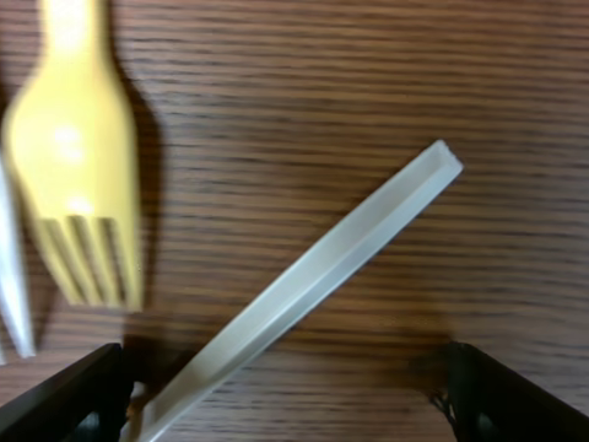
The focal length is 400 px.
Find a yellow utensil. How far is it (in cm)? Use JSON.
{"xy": [68, 128], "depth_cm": 7.9}
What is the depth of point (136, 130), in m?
0.09
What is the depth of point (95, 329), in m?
0.10
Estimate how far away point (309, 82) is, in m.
0.09
